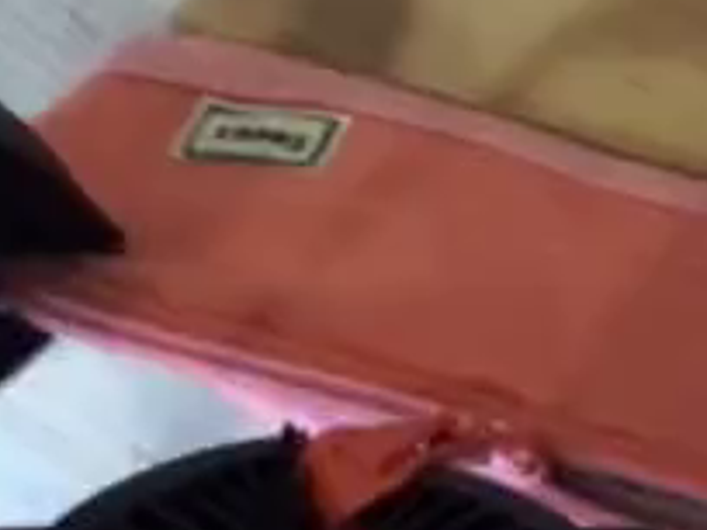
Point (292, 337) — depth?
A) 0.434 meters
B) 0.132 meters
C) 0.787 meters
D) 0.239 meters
D) 0.239 meters
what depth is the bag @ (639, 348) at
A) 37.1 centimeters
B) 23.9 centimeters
B) 23.9 centimeters
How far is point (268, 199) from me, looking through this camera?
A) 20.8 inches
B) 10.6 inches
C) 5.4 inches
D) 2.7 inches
B) 10.6 inches
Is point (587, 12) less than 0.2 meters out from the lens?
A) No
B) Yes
A) No
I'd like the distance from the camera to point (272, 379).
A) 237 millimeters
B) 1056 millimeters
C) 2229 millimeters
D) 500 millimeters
A) 237 millimeters
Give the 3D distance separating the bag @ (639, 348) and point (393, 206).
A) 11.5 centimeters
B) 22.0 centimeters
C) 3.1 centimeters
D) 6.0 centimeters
D) 6.0 centimeters
